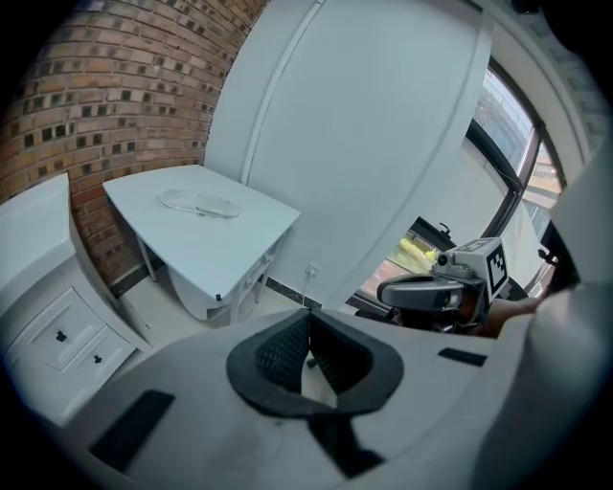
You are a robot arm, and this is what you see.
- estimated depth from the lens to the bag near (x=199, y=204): 437 millimetres
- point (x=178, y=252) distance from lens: 273 millimetres
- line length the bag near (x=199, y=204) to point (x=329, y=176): 612 millimetres
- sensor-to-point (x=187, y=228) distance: 340 millimetres
